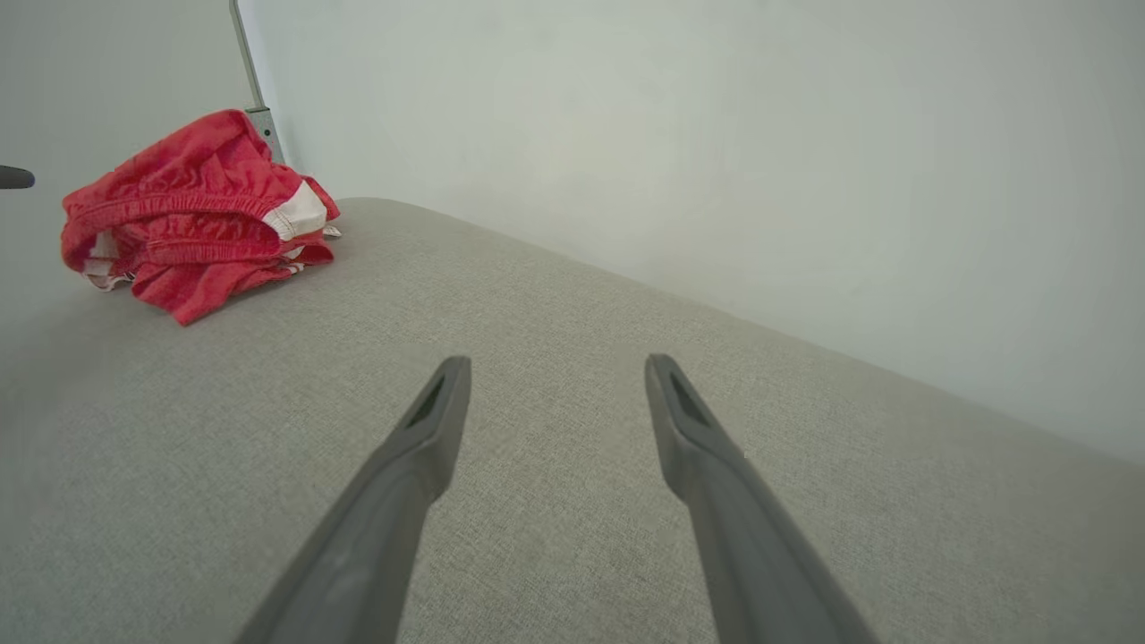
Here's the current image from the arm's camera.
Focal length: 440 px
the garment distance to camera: 31.4cm
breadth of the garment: 12.4cm
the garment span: 19.8cm
